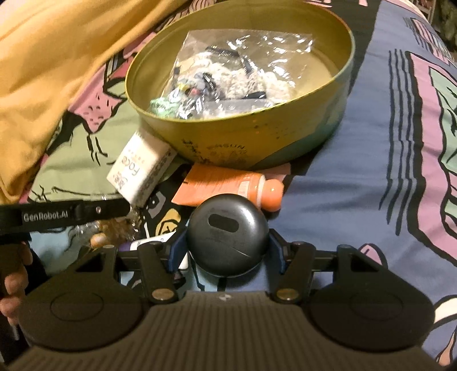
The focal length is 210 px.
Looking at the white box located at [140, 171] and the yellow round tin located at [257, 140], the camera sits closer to the yellow round tin.
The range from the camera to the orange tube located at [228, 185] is 18.7 cm.
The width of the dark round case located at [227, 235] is 5.1 cm.
